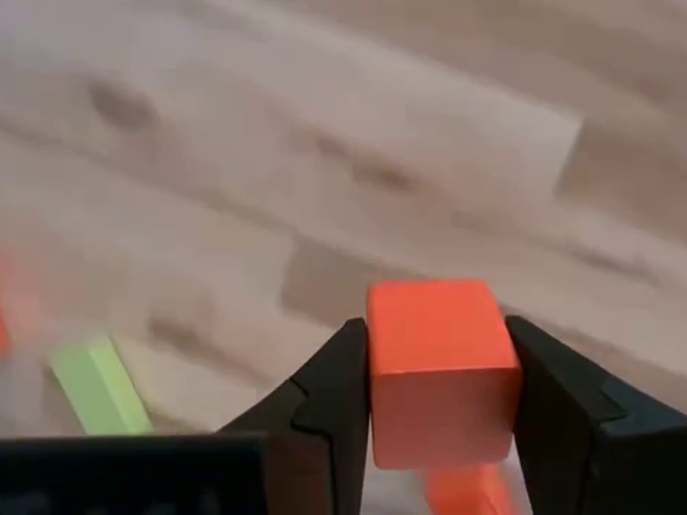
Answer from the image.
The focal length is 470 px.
So how far away from us is the wooden table at (x=282, y=129) in this picture? A rough figure will do. Maybe 9 inches.
Compute the depth of the red-orange cube at (x=441, y=368) in camera coordinates. A rough figure will do. Its depth is about 3 inches.
Farther one, the surface at (x=105, y=222) or the surface at (x=623, y=351)? The surface at (x=105, y=222) is the more distant one.
The surface at (x=374, y=445) is how far from the camera? A rough figure will do. Roughly 4 inches.
depth from camera for the surface at (x=514, y=223)
A rough figure will do. 8 inches, roughly.
depth check: the surface at (x=86, y=422) beyond the surface at (x=465, y=59)? Reply YES or NO. YES
